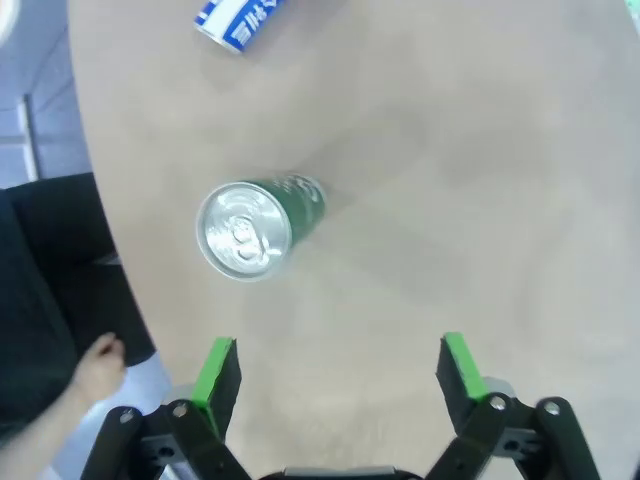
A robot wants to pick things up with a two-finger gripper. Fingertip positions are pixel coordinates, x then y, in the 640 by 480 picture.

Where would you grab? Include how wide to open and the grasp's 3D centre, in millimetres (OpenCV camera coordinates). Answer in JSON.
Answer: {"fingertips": [[230, 167], [290, 278]], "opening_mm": 75, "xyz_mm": [-35, -14, 213]}

